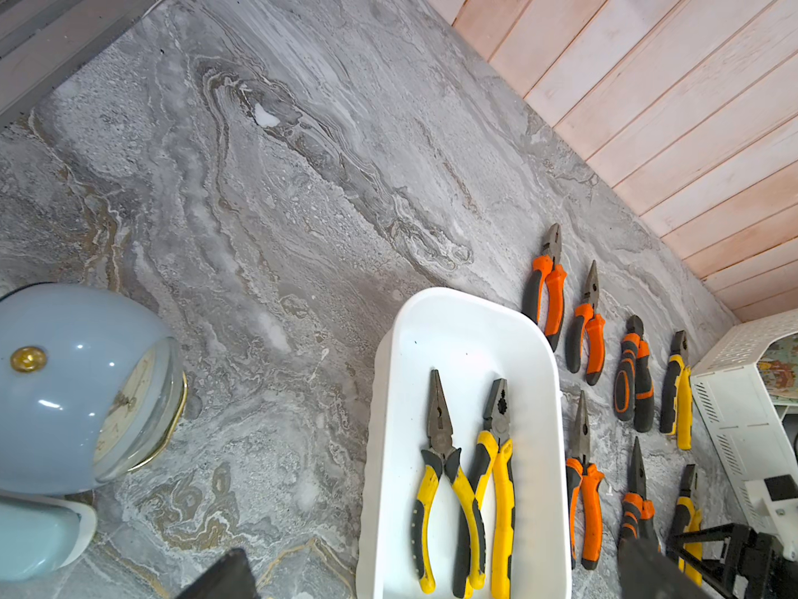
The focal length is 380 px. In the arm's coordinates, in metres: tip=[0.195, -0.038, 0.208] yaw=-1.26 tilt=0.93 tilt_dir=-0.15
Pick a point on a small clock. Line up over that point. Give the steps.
Small clock: pixel (56, 402)
Spot straight below the gripper: (287, 511)
Gap right in the picture: about -0.105 m
Gap up in the picture: about 0.044 m
Picture right, in the arm's axes = (cos(yaw), sin(yaw)) = (cos(-1.26), sin(-1.26)) = (0.306, -0.952)
Picture up, in the arm's axes = (-sin(yaw), cos(yaw)) = (0.952, 0.306)
Move = gap right * picture right + gap up * picture up = -0.105 * (0.306, -0.952) + 0.044 * (0.952, 0.306) = (0.010, 0.113) m
Target = tip + move = (0.195, -0.038) + (0.010, 0.113) = (0.205, 0.075) m
Length of the move = sqrt(0.010^2 + 0.113^2) = 0.113 m
Lined up before the move (within 0.02 m)? 0.113 >= 0.02, so no
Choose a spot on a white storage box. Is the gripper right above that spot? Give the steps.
White storage box: pixel (452, 332)
Spot straight below the gripper: (287, 511)
Gap right in the picture: about 0.125 m
Gap up in the picture: about 0.138 m
Picture right, in the arm's axes = (cos(yaw), sin(yaw)) = (cos(-1.26), sin(-1.26)) = (0.306, -0.952)
Picture up, in the arm's axes = (-sin(yaw), cos(yaw)) = (0.952, 0.306)
Move = gap right * picture right + gap up * picture up = 0.125 * (0.306, -0.952) + 0.138 * (0.952, 0.306) = (0.170, -0.077) m
Target = tip + move = (0.195, -0.038) + (0.170, -0.077) = (0.365, -0.115) m
Length of the move = sqrt(0.170^2 + (-0.077)^2) = 0.187 m
Lined up (within 0.02 m)? 0.187 >= 0.02, so no
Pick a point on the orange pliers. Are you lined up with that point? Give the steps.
Orange pliers: pixel (549, 274)
Spot straight below the gripper: (287, 511)
Gap right in the picture: about 0.257 m
Gap up in the picture: about 0.229 m
Picture right, in the arm's axes = (cos(yaw), sin(yaw)) = (cos(-1.26), sin(-1.26)) = (0.306, -0.952)
Picture up, in the arm's axes = (-sin(yaw), cos(yaw)) = (0.952, 0.306)
Move = gap right * picture right + gap up * picture up = 0.257 * (0.306, -0.952) + 0.229 * (0.952, 0.306) = (0.297, -0.175) m
Target = tip + move = (0.195, -0.038) + (0.297, -0.175) = (0.492, -0.213) m
Length of the move = sqrt(0.297^2 + (-0.175)^2) = 0.345 m
Lined up (within 0.02 m)? 0.345 >= 0.02, so no
